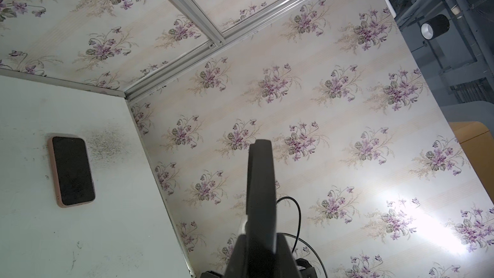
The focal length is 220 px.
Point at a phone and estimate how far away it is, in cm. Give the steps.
Position in the image: (73, 181)
Opposite edges: (65, 136), (77, 204)
Size in pixels = √((77 - 65)² + (204 - 136)²) = 69 px
True size ≈ 14.9 cm
Distance from the camera = focal length · true size / size in pixels = 220 · 14.9 / 69 = 47.5 cm
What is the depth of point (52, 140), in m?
0.469
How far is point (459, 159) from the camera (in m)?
0.677
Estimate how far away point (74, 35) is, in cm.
50.4
